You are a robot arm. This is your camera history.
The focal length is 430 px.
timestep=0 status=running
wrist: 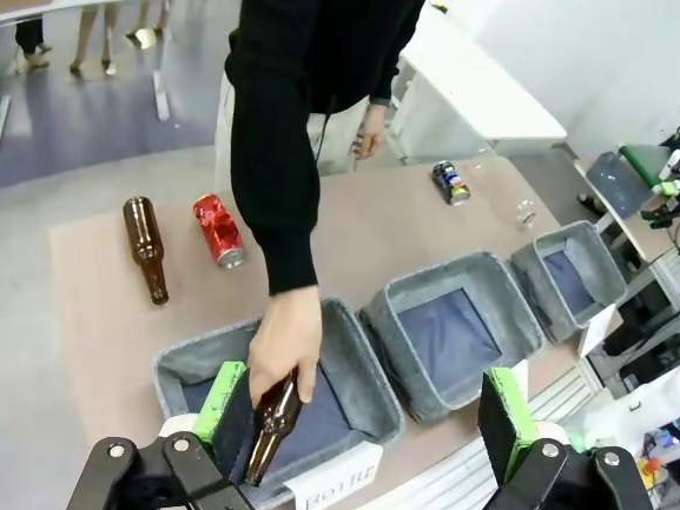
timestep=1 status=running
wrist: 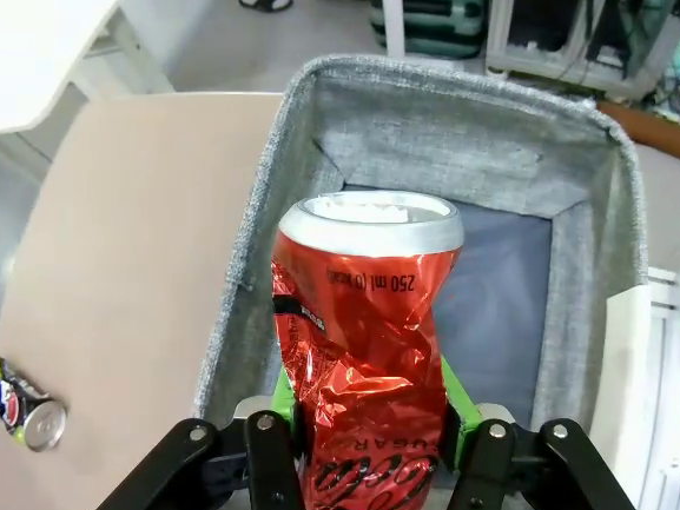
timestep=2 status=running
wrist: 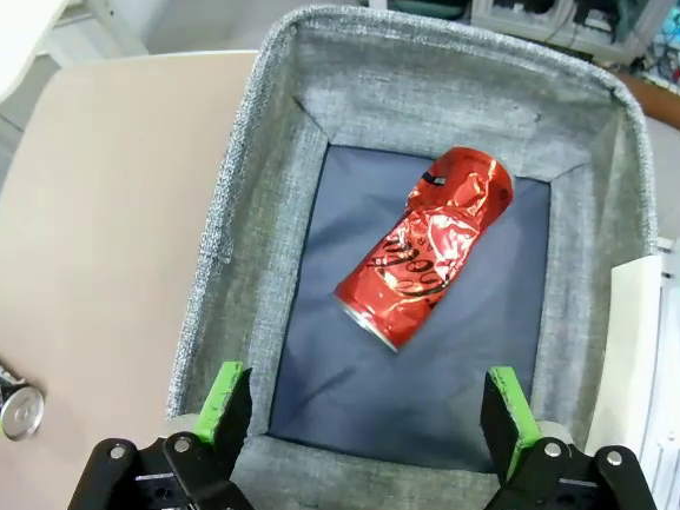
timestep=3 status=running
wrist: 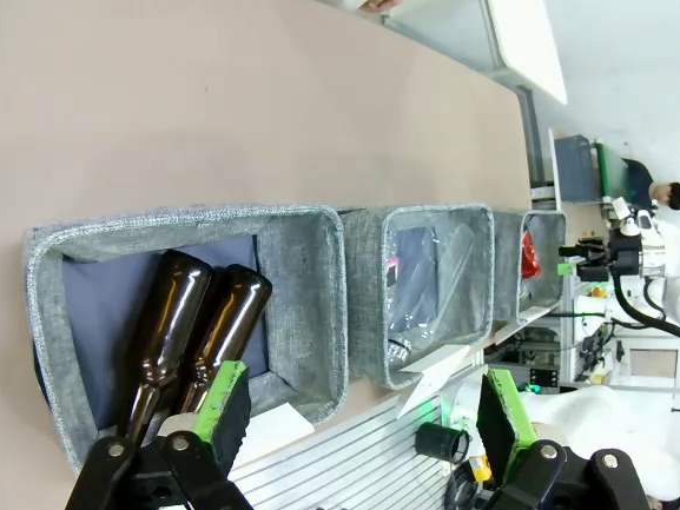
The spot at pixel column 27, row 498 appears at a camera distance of 26.0 centimetres.
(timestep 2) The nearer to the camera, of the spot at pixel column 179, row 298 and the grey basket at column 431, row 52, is the grey basket at column 431, row 52.
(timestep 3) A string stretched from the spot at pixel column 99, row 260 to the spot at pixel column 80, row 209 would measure 5.3 centimetres.
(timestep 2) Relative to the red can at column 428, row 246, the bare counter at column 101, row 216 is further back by 5.1 centimetres.
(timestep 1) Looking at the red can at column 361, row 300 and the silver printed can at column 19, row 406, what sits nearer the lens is the red can.
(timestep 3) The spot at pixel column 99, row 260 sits 33.9 centimetres from the camera.
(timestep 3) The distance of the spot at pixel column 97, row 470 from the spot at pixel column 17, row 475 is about 31.5 centimetres.
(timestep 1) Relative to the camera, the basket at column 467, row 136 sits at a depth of 27.4 centimetres.
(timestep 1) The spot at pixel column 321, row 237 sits 10.5 centimetres from the camera.
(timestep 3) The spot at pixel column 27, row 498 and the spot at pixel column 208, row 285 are 26.8 centimetres apart.
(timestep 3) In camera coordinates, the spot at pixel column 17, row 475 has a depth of 25.9 centimetres.
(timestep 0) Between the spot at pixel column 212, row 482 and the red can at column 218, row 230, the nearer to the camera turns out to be the spot at pixel column 212, row 482.
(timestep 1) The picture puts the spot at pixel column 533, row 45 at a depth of 114.3 centimetres.
